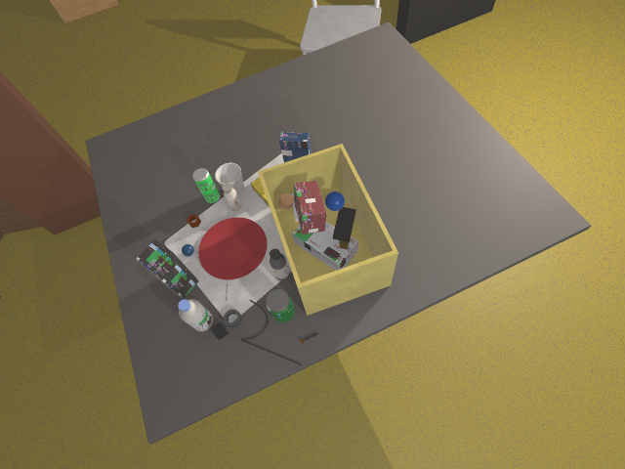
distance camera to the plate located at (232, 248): 1.2m
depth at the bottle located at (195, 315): 1.0m
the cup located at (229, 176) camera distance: 1.3m
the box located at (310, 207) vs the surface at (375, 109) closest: the box located at (310, 207)
